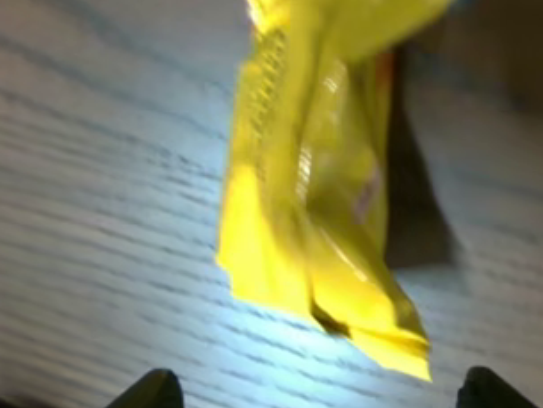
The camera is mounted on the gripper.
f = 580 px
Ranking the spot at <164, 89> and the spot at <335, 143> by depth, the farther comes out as the spot at <164, 89>.
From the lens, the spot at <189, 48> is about 6 inches away.
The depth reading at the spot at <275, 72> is 4 inches.
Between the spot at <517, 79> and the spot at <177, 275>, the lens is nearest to the spot at <517, 79>.
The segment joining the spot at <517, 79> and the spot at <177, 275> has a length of 4 inches.
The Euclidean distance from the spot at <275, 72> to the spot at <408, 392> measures 4 inches.
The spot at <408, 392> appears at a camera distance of 7 inches.
